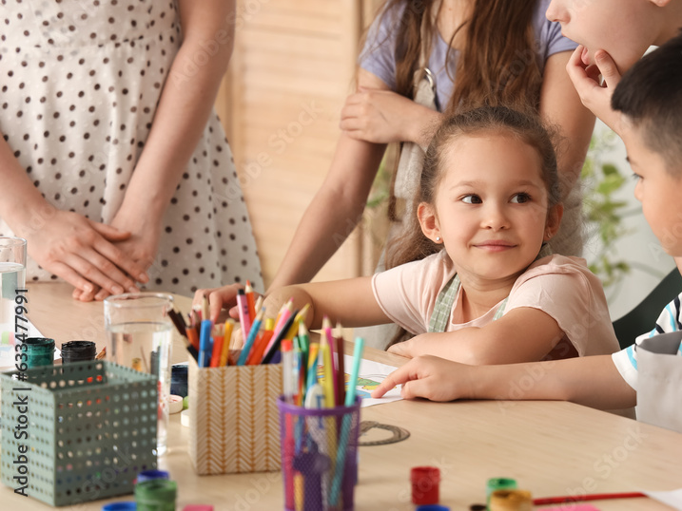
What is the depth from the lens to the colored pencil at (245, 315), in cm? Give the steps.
Edge pixels: (239, 286), (248, 334)
Real size parallel to the image plane ~ 4.9 cm
Size in the image = sqrt((248 - 239)**2 + (334 - 286)**2) = 49 px
Focal length ~ 2240 px
Distance = focal length * real size / size in the image = 2240 * 4.9 / 49 = 224.0 cm
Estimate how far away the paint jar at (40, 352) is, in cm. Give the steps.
Edge pixels: (20, 349), (55, 349)
Real size parallel to the image plane ~ 3.6 cm
Size in the image = 55 - 20 = 35 px
Distance = focal length * real size / size in the image = 2240 * 3.6 / 35 = 230.4 cm
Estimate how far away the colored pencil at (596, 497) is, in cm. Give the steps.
Edge pixels: (533, 502), (644, 493)
Real size parallel to the image plane ~ 10.3 cm
Size in the image = sqrt((644 - 533)**2 + (502 - 493)**2) = 111 px
Distance = focal length * real size / size in the image = 2240 * 10.3 / 111 = 207.9 cm
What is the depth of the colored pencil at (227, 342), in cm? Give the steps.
Edge pixels: (230, 318), (223, 366)
Real size parallel to the image plane ~ 4.6 cm
Size in the image = sqrt((230 - 223)**2 + (366 - 318)**2) = 49 px
Distance = focal length * real size / size in the image = 2240 * 4.6 / 49 = 210.3 cm
